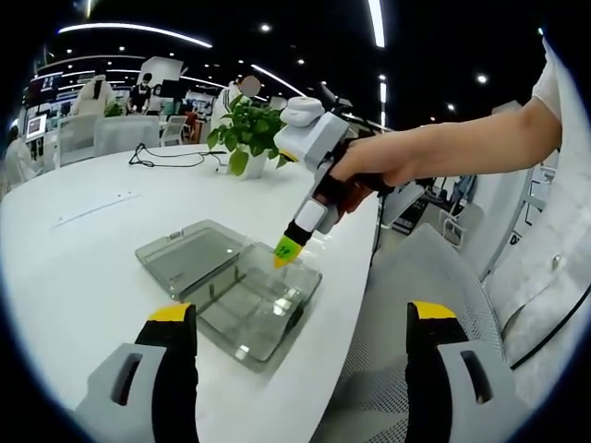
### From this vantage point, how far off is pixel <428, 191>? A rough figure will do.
278cm

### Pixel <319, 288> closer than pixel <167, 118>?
Yes

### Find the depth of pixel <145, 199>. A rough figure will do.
37cm

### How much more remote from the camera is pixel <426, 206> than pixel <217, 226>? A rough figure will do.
217cm

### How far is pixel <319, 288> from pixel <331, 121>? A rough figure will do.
25cm

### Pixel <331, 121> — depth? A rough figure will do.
18cm

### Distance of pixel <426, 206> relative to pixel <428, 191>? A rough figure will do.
50cm

